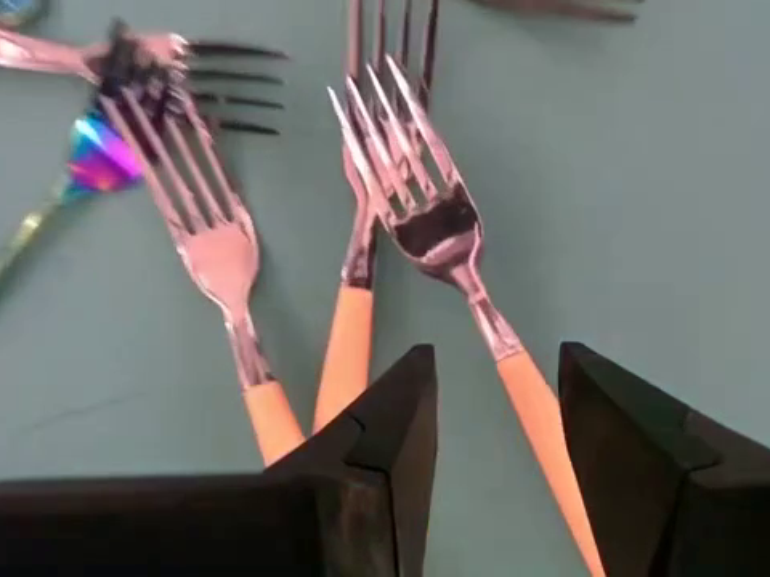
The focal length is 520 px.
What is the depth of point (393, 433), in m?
0.069
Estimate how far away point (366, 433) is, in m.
0.068
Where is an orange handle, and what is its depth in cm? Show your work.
Location: (276, 427)
Opposite edges: (254, 428), (292, 415)
Size in the image = √((292 − 254)² + (428 − 415)²) = 40 px
Real size ≈ 1.1 cm
Depth = focal length × real size / size in the image = 520 × 1.1 / 40 = 14.3 cm
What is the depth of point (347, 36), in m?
0.146
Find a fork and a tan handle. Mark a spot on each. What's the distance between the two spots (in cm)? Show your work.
Fork: at (212, 225), depth ≈ 15.4 cm
Tan handle: at (348, 353), depth ≈ 15.0 cm
Gap in the image plane ≈ 5.6 cm
Depth gap = 15.4 − 15.0 = 0.4 cm
Total distance = √(gap in the image plane² + depth gap²) = √(5.6² + 0.4²) = 5.6 cm
